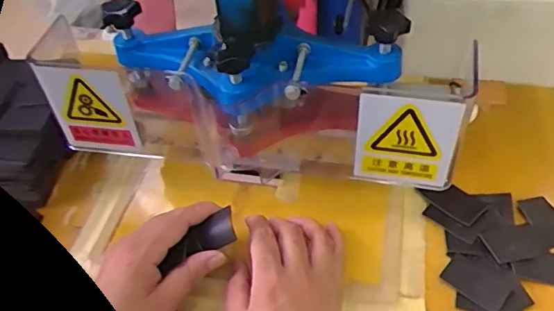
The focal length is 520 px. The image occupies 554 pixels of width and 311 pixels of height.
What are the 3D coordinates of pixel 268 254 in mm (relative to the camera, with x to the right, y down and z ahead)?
(-7, 81, 426)

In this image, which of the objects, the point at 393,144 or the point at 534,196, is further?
the point at 534,196

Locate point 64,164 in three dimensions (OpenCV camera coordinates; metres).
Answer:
(-0.242, 0.011, 0.591)

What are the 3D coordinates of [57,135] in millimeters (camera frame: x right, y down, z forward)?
(-238, -22, 563)

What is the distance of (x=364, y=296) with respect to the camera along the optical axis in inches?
18.18

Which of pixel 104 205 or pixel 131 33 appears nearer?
pixel 131 33

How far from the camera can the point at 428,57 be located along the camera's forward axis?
501 millimetres

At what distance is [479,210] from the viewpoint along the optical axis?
510mm

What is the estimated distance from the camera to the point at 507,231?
19.46 inches

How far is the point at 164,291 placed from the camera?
1.418 feet

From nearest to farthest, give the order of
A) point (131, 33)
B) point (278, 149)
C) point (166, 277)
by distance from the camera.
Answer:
point (166, 277) → point (131, 33) → point (278, 149)

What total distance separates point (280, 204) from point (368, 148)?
0.420ft

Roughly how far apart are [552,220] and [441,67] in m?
0.18

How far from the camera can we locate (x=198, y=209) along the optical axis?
45.9 centimetres

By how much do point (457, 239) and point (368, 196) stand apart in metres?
0.09

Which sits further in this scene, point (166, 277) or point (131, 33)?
point (131, 33)

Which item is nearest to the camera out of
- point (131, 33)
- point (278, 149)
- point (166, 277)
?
point (166, 277)

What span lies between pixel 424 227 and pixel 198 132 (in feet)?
0.81

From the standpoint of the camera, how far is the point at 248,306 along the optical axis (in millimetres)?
425

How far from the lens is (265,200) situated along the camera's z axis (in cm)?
53.4

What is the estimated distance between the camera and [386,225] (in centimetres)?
50.6

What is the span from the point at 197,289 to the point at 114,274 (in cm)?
8.1

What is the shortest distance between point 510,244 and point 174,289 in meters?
0.31
